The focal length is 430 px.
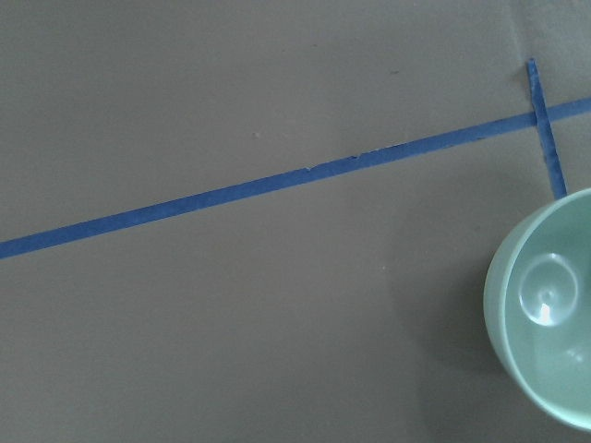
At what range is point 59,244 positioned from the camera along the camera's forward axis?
26.4 centimetres

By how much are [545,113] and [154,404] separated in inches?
12.72

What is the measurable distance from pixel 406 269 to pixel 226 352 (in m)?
0.129

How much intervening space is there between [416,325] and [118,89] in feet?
0.801

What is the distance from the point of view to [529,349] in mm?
278

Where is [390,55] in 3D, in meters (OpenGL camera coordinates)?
(0.063, 0.112, -0.286)

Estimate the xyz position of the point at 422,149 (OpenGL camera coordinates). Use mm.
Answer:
(85, 50, -287)

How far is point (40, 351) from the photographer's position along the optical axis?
26.3 centimetres

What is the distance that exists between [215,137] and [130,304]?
0.387ft

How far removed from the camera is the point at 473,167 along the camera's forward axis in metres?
0.290

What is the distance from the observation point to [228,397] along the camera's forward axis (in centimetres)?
27.4

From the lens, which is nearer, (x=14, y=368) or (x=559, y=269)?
(x=14, y=368)

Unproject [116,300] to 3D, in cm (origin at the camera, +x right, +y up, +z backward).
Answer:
(-11.1, -4.8, -26.7)

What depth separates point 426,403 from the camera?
0.286 m

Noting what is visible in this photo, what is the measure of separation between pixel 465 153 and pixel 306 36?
0.433 ft

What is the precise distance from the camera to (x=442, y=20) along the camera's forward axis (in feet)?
0.951

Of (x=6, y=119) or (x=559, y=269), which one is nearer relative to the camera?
(x=6, y=119)

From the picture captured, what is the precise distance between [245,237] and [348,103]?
0.111 metres

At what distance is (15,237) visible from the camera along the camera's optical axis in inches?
10.30

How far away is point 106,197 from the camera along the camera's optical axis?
267 millimetres
